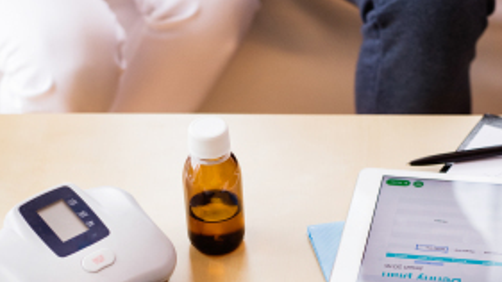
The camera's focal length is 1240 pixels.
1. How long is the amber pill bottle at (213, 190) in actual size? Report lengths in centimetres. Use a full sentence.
At its longest, the amber pill bottle at (213, 190) measures roughly 10.3cm.
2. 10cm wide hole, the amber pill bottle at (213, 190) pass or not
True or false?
True.
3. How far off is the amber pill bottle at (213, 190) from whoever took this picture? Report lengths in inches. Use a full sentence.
The distance from the camera to the amber pill bottle at (213, 190) is 37.2in.
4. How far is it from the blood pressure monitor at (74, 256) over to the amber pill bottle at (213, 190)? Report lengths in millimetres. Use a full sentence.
The blood pressure monitor at (74, 256) and the amber pill bottle at (213, 190) sit about 124mm from each other.
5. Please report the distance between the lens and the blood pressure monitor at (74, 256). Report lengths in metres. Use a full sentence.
Relative to the camera, the blood pressure monitor at (74, 256) sits at a depth of 0.883m.
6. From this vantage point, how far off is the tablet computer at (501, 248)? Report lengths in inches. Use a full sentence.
The camera is separated from the tablet computer at (501, 248) by 36.6in.
